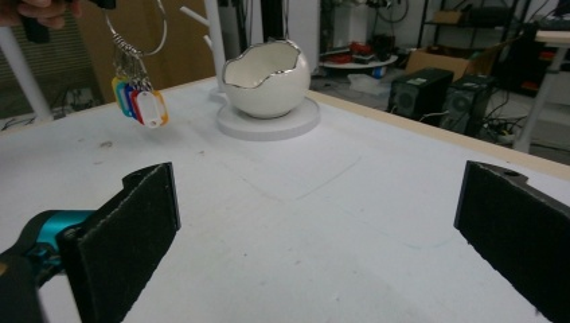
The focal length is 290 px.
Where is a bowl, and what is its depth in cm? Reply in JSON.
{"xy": [272, 76], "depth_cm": 39.1}
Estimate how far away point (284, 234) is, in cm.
26.2
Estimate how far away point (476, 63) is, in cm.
208.0
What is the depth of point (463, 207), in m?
0.09
